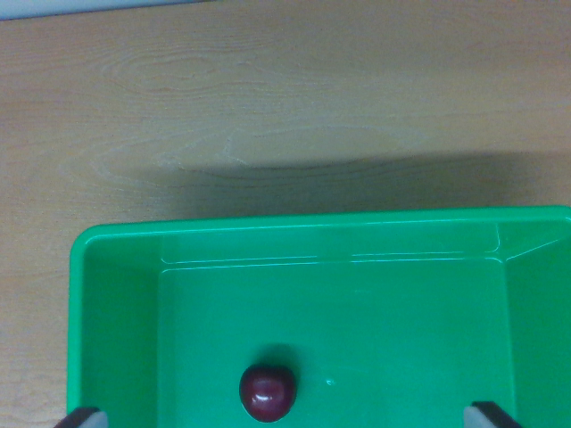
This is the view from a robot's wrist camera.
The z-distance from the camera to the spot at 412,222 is 383 millimetres.
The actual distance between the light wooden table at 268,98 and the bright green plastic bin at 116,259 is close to 218 millimetres.
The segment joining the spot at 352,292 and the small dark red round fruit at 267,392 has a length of 122 millimetres.
